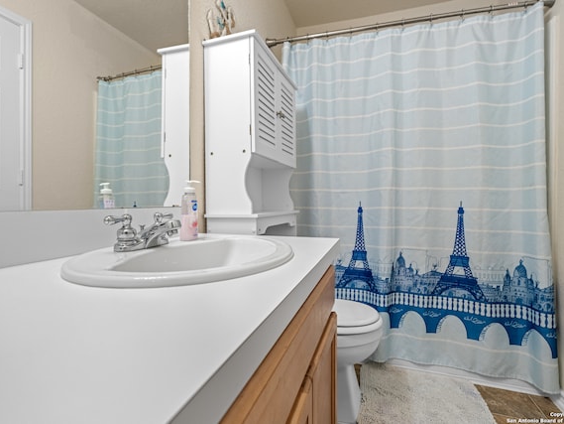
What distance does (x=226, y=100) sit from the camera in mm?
1234

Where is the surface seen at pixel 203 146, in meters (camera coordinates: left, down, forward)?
(0.34, -0.28, 1.27)

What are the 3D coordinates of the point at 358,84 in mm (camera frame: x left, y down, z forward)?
(-448, -746, 1753)

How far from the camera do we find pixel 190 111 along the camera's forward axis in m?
1.17

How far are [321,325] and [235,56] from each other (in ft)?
3.53

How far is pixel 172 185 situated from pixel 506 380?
189cm

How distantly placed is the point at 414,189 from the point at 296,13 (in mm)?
1608

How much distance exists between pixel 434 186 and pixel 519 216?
0.42 meters

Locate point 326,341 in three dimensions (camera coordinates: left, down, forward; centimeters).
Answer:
(-12, 34, 79)

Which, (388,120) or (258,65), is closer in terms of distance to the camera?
(258,65)

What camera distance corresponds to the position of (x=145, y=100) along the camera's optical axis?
3.09 ft

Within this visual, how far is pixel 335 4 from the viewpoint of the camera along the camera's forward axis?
211 cm

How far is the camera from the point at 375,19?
7.55 ft

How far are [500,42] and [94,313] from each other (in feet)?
6.88

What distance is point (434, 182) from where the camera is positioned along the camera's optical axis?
1.66 meters

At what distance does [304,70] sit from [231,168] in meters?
0.99

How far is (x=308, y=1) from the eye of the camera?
209 centimetres

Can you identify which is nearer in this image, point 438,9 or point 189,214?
point 189,214

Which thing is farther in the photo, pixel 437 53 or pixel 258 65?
pixel 437 53

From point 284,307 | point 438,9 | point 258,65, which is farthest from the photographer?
point 438,9

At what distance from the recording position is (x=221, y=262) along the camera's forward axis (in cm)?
96

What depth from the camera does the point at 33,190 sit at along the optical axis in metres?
0.62

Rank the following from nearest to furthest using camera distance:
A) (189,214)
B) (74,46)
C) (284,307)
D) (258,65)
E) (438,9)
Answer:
(284,307) < (74,46) < (189,214) < (258,65) < (438,9)
